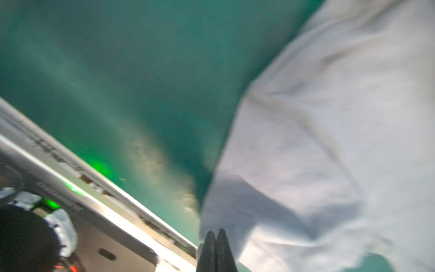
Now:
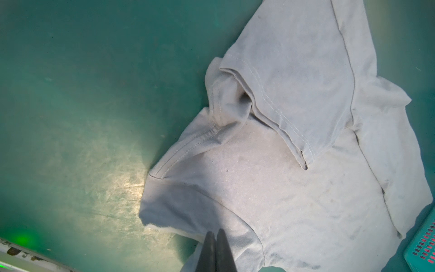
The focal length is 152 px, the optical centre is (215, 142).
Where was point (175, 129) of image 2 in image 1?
[290, 31]
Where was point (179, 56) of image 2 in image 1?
out of view
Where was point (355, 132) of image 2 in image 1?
out of view
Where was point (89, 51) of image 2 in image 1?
out of view
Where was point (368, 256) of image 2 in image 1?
out of view
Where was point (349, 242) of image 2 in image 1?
out of view
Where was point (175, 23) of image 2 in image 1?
out of view
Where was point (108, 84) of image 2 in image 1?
out of view
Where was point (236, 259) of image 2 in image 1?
[338, 239]
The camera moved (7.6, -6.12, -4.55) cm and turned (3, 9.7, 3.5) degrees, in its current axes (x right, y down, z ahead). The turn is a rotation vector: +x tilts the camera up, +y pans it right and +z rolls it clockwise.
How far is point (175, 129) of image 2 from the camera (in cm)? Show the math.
Same point in image 1: (290, 31)
Lens distortion: small, but non-square pixels can throw off triangulation
Depth by eye ≈ 17.1 cm
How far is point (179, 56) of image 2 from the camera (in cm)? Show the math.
Same point in image 1: out of view, so can't triangulate
Depth by eye ≈ 15.9 cm
